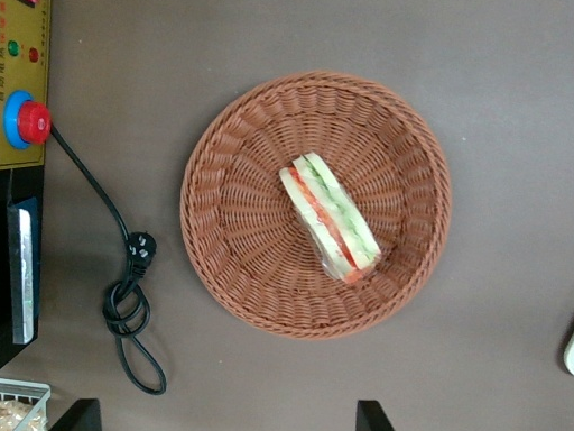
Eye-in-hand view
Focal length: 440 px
Would a photo of the round reddish-brown wicker basket at pixel <250, 249> taken from the same distance as one of the sandwich show it larger?
A) no B) yes
B

Which item needs a wide doorway for the arm to carry it through, the round reddish-brown wicker basket at pixel <250, 249> or the sandwich?
A) the round reddish-brown wicker basket B) the sandwich
A

